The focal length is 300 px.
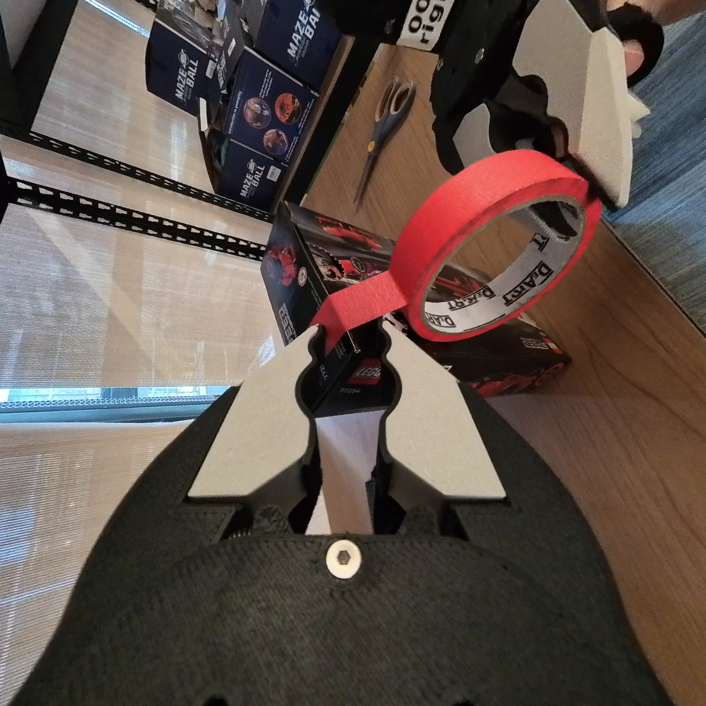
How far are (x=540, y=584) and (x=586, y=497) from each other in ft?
0.993

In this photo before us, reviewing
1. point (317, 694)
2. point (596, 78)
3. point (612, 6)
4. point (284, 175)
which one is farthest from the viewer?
point (284, 175)

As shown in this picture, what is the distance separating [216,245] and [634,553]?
3.069ft

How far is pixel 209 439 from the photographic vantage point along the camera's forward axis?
0.077 m

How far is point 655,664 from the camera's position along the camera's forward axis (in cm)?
23.2

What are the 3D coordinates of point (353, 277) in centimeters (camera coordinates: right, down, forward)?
(0.0, -4.7, 18.5)

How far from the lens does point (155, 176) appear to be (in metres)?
0.760

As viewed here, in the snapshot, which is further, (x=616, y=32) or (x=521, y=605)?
(x=616, y=32)

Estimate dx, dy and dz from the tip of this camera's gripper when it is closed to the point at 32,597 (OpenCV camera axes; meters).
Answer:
(-0.392, 0.314, 0.210)

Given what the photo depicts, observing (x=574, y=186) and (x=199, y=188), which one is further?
(x=199, y=188)

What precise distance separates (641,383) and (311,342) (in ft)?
0.953

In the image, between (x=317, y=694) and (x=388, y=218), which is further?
(x=388, y=218)

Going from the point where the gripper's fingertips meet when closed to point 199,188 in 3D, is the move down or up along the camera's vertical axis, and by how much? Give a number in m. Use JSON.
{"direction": "up", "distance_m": 0.466}

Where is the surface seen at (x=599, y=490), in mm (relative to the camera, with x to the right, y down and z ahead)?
(221, 123, 266)

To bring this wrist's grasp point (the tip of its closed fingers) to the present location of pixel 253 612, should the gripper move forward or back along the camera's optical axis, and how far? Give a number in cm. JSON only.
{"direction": "back", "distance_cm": 10.8}

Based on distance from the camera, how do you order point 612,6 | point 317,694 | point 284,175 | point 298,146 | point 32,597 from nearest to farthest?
point 317,694 → point 612,6 → point 32,597 → point 298,146 → point 284,175

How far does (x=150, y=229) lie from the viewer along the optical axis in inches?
27.96

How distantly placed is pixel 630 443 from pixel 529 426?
7.9 cm

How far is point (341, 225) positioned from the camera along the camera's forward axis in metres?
0.228

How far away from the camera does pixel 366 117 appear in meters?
0.574

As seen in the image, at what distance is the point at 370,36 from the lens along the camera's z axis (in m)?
0.168

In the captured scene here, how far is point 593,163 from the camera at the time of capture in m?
0.114

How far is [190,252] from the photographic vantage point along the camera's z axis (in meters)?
0.748

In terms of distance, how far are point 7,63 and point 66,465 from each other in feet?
2.367

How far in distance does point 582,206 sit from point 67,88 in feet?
4.086

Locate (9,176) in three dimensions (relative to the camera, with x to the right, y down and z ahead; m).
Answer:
(-0.678, -0.349, 0.585)

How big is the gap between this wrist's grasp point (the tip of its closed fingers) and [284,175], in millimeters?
902
